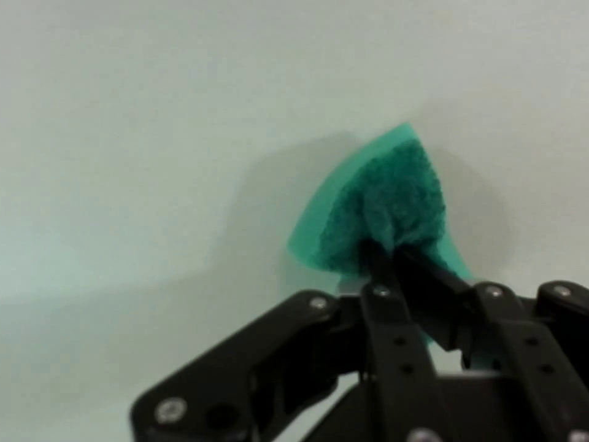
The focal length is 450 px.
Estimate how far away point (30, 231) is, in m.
0.167
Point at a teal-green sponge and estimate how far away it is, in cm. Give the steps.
Pixel: (391, 196)
Edge pixels: (288, 249), (444, 198)
Apparent span = sqrt((444 - 288)^2 + (249 - 198)^2) = 164 px
True span ≈ 6.2 cm
Distance = focal length * true span / apparent span = 450 * 6.2 / 164 = 17.0 cm
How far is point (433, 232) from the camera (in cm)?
16.9
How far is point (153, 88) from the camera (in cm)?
15.9
